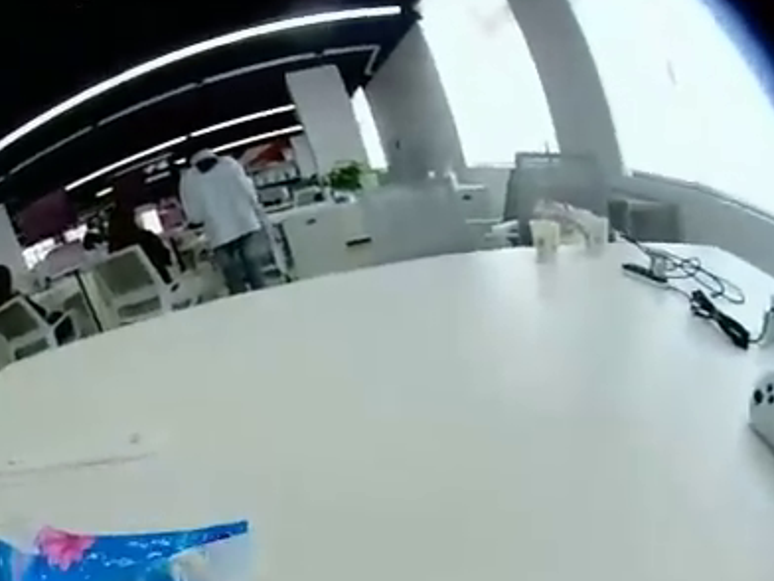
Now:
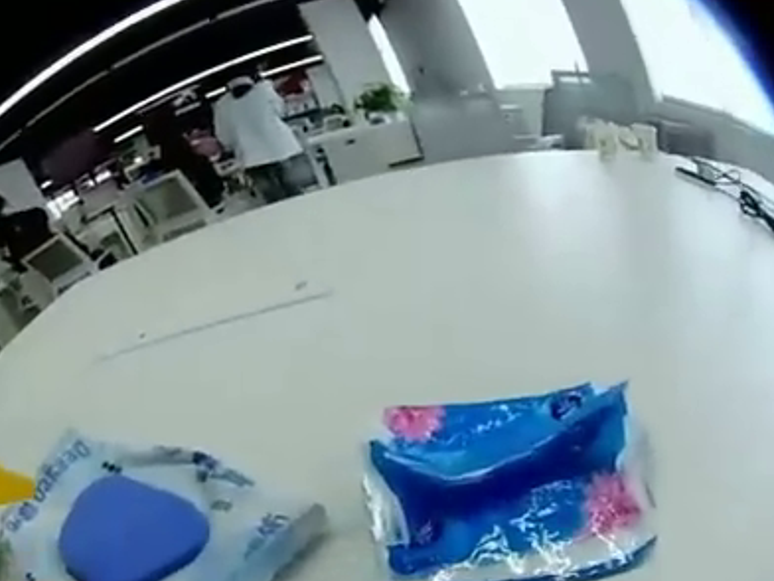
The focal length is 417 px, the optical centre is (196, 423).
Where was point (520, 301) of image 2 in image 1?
[305, 499]
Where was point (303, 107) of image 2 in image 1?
[283, 176]
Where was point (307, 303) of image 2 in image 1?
[128, 466]
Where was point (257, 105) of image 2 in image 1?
[222, 181]
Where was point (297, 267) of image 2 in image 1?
[149, 413]
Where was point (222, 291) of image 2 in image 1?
[84, 428]
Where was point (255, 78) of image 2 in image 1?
[223, 152]
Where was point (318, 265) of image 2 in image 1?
[165, 415]
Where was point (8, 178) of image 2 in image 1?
out of view
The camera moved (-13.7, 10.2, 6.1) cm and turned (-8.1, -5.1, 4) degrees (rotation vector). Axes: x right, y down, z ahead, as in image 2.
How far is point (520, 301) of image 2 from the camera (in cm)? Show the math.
Match in image 1: (305, 499)
Lens distortion: too large to triangulate
Depth by eye ≈ 23.8 cm
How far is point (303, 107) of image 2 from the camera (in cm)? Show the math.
Match in image 1: (283, 176)
Lens distortion: too large to triangulate
Depth by eye ≈ 391.7 cm
